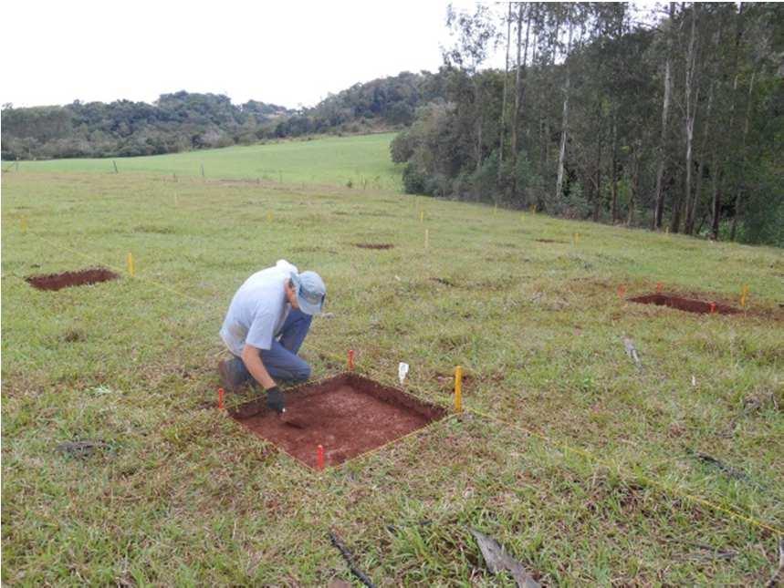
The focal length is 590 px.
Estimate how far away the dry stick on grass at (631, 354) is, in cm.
518.4
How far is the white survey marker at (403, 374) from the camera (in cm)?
439.3
